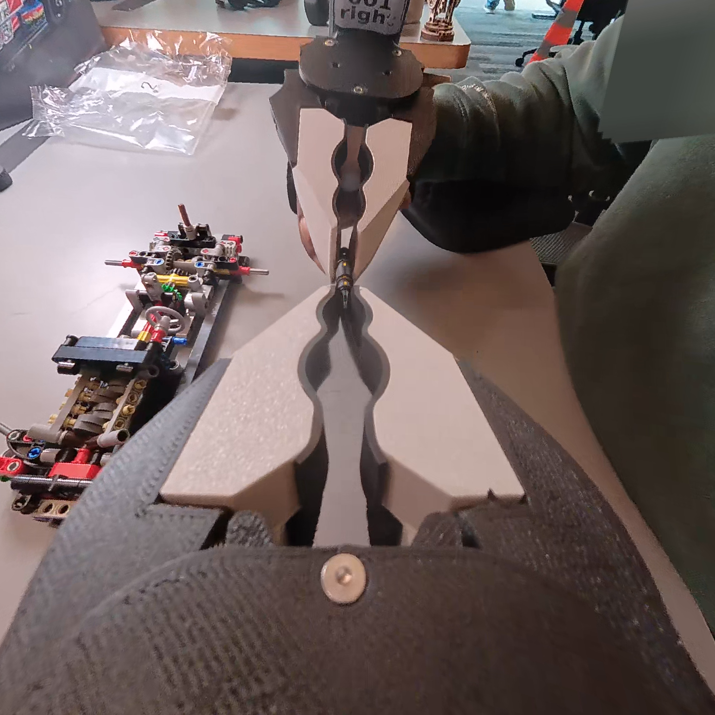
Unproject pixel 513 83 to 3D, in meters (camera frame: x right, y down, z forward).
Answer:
(0.134, -0.239, 0.305)

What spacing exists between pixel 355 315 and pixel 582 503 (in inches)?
3.17

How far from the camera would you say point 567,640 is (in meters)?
0.049

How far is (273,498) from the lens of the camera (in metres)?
0.069

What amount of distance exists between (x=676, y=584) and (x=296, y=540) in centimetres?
19.7

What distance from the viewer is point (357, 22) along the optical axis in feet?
0.665

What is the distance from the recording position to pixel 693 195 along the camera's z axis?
206 mm

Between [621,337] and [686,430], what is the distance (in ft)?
0.211

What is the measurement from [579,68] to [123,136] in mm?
494

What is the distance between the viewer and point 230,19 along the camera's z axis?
572 millimetres

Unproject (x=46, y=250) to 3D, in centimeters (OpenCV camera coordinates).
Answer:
(-28.4, -10.0, 32.2)

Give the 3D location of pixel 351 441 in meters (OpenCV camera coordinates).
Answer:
(-0.005, 0.051, 0.241)

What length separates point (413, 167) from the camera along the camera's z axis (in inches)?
7.51

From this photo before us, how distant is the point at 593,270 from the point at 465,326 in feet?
0.321

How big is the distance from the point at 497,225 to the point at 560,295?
0.090 metres

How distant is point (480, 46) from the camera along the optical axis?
9.265ft

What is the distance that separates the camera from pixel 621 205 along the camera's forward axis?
250 mm

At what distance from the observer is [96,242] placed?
0.332 meters
